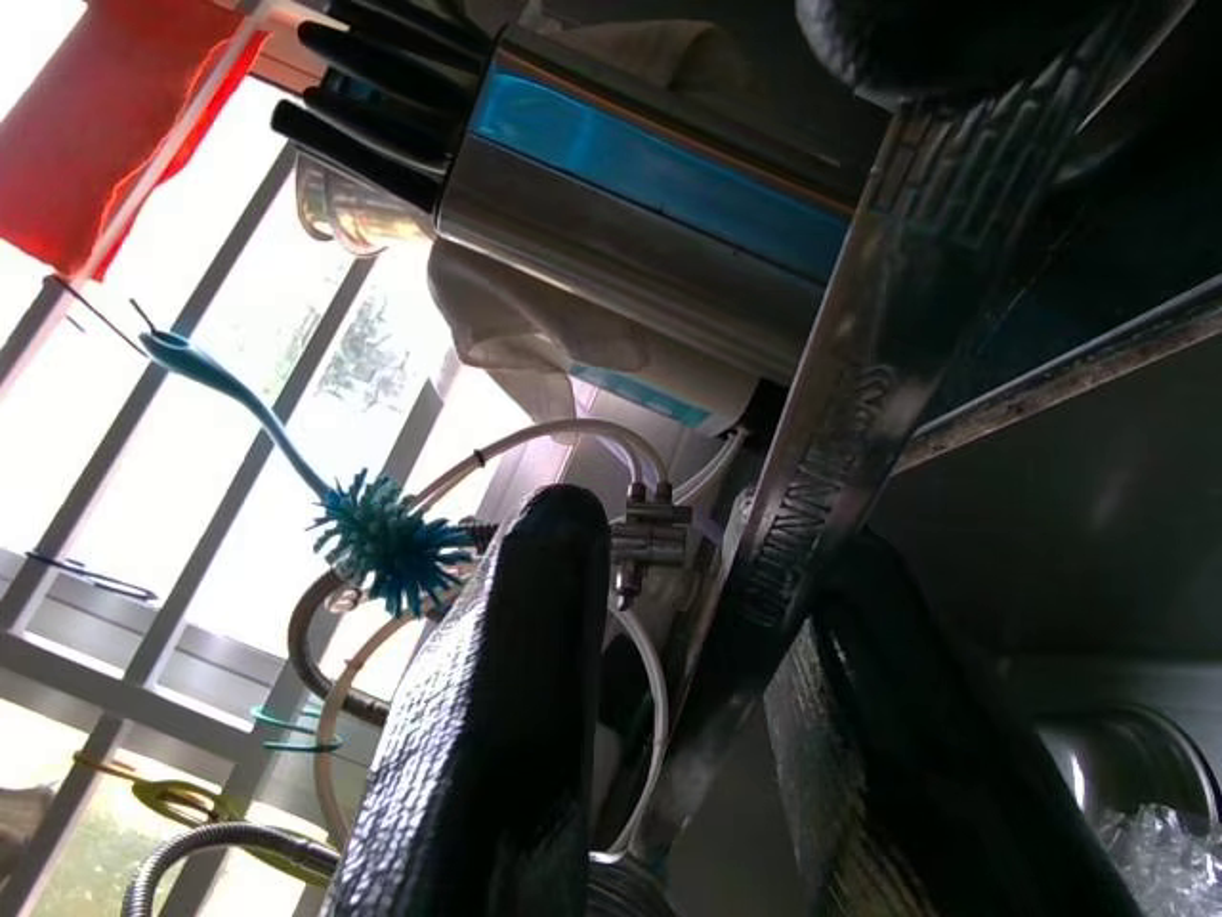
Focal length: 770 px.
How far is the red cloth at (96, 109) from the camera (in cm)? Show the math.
True size ≈ 11.2 cm
Endpoints: (40, 73), (155, 148)
Apparent size = √((155 - 40)² + (148 - 73)²) = 137 px
Depth = focal length · true size / apparent size = 770 · 11.2 / 137 = 62.9 cm
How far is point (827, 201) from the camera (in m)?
0.38
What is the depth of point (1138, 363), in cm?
20.6
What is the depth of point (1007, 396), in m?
0.25
